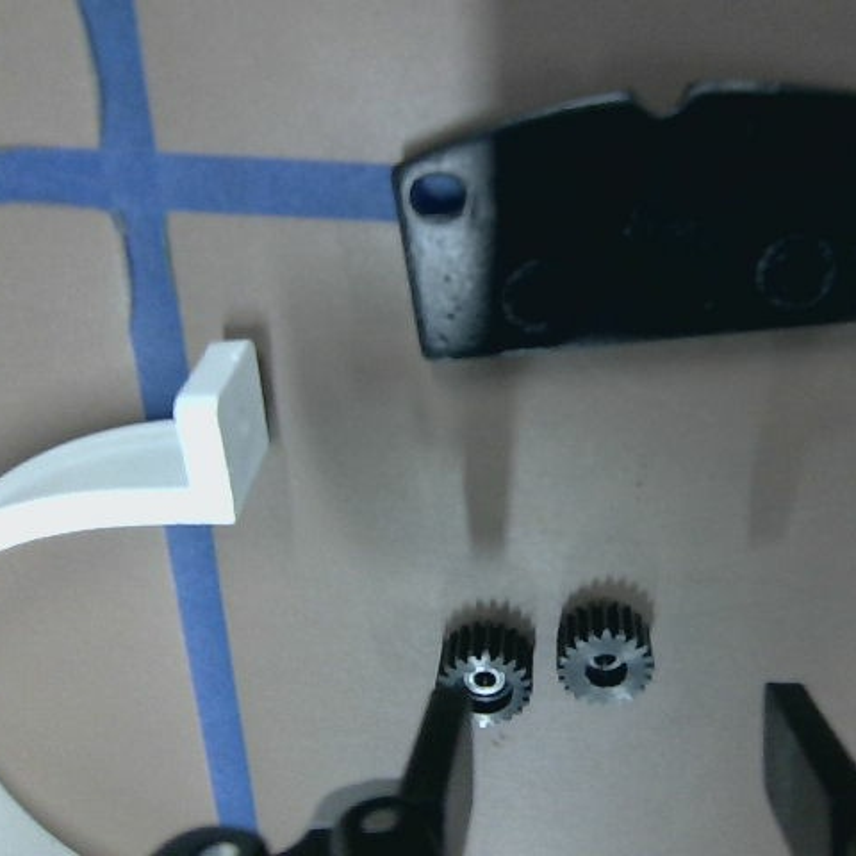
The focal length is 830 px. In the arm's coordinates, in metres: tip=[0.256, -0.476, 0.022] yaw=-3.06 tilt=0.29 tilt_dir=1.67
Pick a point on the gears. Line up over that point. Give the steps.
Gears: at (605, 650)
Spot straight below the gripper: (608, 651)
Error right in the image ≈ -0.001 m
Error up in the image ≈ 0.000 m
Image right, in the arm's axes = (cos(yaw), sin(yaw)) = (cos(-3.06), sin(-3.06)) = (-0.997, -0.082)
Image up, in the arm's axes = (-sin(yaw), cos(yaw)) = (0.082, -0.997)
Move = error right · image right + error up · image up = -0.001 · (-0.997, -0.082) + 0.000 · (0.082, -0.997) = (0.001, 0.000) m
New position = tip + move = (0.256, -0.476) + (0.001, 0.000) = (0.257, -0.476) m
Distance to move = √(0.001² + 0.000²) = 0.001 m
Already lined up (within 0.02 m)? 0.001 < 0.02, so yes
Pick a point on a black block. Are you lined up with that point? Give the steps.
Black block: at (671, 223)
Spot straight below the gripper: (608, 651)
Error right in the image ≈ 0.011 m
Error up in the image ≈ 0.092 m
Image right, in the arm's axes = (cos(yaw), sin(yaw)) = (cos(-3.06), sin(-3.06)) = (-0.997, -0.082)
Image up, in the arm's axes = (-sin(yaw), cos(yaw)) = (0.082, -0.997)
Move = error right · image right + error up · image up = 0.011 · (-0.997, -0.082) + 0.092 · (0.082, -0.997) = (-0.003, -0.093) m
New position = tip + move = (0.256, -0.476) + (-0.003, -0.093) = (0.253, -0.569) m
Distance to move = √((-0.003)² + (-0.093)²) = 0.093 m
Lined up (within 0.02 m)? 0.093 ≥ 0.02, so no
